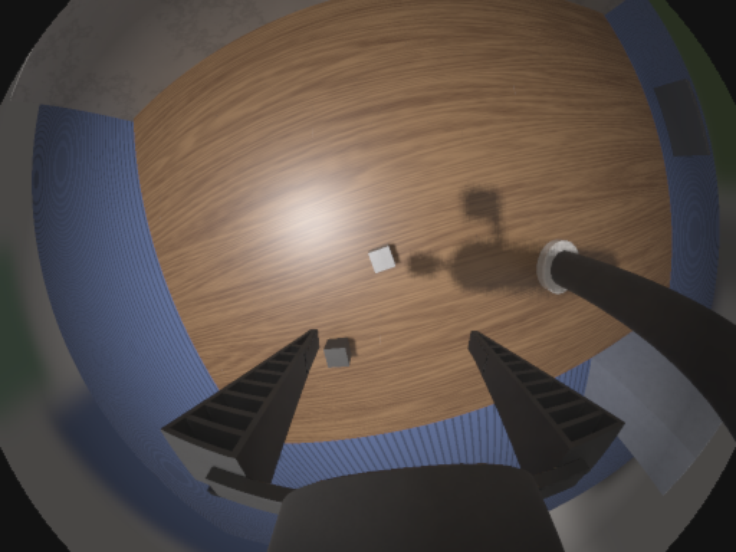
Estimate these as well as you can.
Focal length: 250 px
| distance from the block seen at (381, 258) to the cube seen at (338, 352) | 15cm |
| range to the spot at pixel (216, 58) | 28cm |
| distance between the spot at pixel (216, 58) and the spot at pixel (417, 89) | 37cm |
